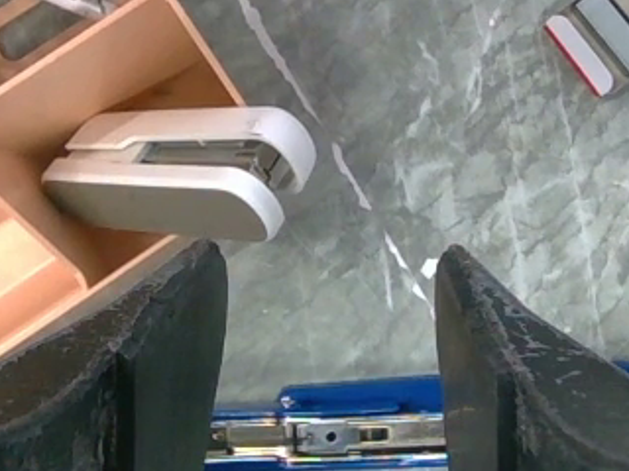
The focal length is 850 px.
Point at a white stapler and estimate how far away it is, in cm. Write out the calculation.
Pixel: (160, 171)
Edges: (178, 110), (178, 232)
Apparent span = 232 - 110 = 122 px
True span ≈ 4.4 cm
Distance from the camera = focal length × true span / apparent span = 850 × 4.4 / 122 = 30.7 cm
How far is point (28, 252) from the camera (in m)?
0.32
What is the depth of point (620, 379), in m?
0.09
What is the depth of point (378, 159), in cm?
34.9
